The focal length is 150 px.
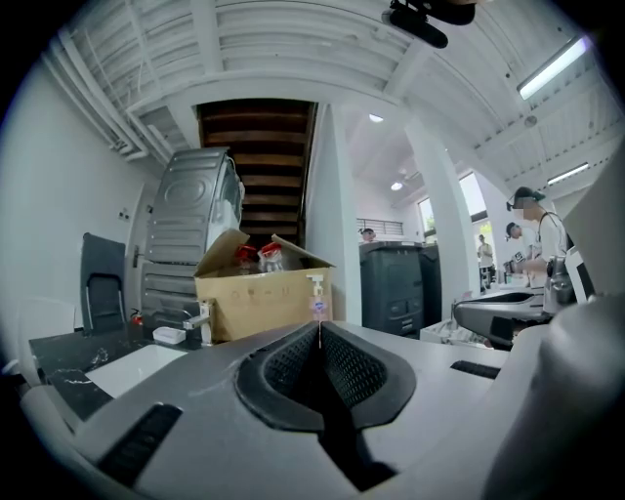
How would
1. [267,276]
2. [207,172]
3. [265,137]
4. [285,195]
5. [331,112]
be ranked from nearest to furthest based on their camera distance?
[267,276], [207,172], [331,112], [265,137], [285,195]

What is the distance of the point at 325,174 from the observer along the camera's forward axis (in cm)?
126.9

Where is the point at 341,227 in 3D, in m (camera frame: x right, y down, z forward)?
(0.148, -0.135, 0.896)

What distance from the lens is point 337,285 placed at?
0.93m

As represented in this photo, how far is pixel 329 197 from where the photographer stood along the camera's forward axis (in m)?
1.15

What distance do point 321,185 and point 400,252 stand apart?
97.8 cm

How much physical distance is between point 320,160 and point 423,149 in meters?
1.04

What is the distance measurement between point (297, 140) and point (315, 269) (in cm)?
161.7

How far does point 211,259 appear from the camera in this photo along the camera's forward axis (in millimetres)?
557

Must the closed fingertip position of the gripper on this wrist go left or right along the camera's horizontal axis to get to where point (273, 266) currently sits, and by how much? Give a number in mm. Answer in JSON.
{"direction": "left", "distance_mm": 243}

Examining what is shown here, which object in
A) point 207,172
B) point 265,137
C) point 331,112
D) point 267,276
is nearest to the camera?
point 267,276

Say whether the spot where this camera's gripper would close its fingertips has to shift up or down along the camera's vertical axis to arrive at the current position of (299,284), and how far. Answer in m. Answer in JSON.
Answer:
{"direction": "down", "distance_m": 0.074}

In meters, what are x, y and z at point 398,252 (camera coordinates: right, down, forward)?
(0.609, 0.026, 1.022)

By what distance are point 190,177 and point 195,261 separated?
0.58 metres

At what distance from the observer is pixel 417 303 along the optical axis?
97.5 centimetres

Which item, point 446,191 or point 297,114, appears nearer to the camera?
point 446,191

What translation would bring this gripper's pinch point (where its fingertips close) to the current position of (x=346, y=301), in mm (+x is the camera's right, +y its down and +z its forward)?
(155, 240, 685)

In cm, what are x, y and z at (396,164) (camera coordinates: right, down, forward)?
(144.1, -153.0, 227.2)

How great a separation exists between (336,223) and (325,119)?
4.015 feet

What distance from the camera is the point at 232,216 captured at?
1.03 m

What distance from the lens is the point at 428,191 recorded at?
108.7 cm

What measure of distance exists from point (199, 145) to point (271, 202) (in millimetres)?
1189

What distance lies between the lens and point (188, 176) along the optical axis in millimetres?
760

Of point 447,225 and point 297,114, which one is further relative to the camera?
point 297,114

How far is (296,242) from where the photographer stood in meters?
2.51

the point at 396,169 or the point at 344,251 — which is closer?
the point at 344,251

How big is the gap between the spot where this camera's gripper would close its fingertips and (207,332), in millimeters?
547
